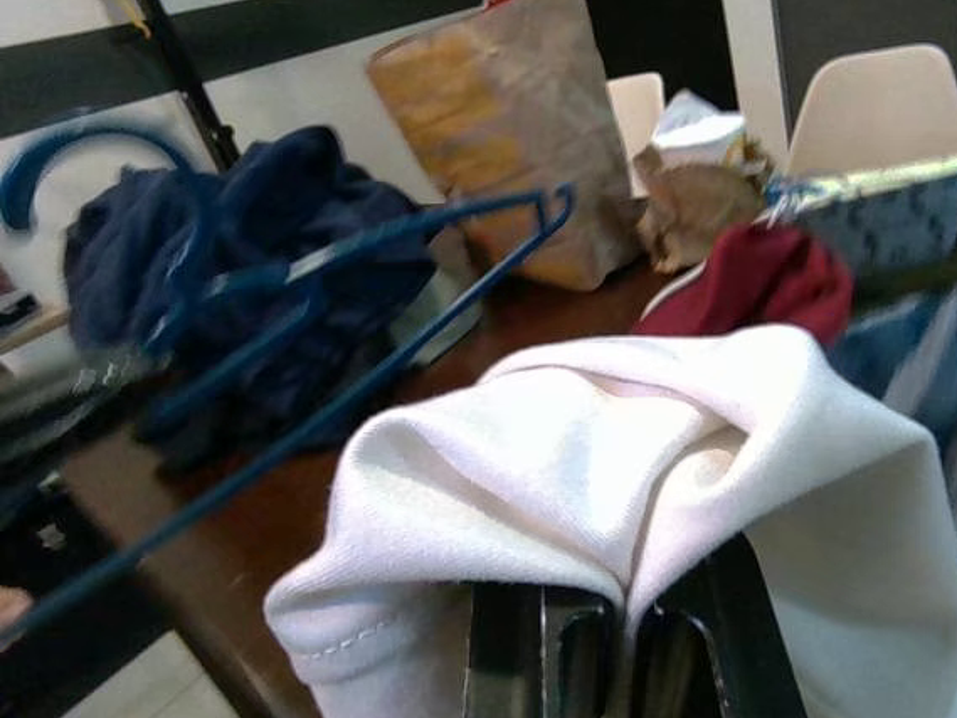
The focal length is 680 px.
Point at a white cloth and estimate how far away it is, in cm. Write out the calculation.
Position in the image: (658, 478)
Opposite edges: (327, 522), (952, 522)
Span in pixels = 952 - 327 = 625 px
Real span ~ 7.4 cm
Distance = focal length * real span / span in pixels = 680 * 7.4 / 625 = 8.1 cm
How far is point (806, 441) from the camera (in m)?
0.070
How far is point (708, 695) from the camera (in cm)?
6.4
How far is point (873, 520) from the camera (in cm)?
8.3
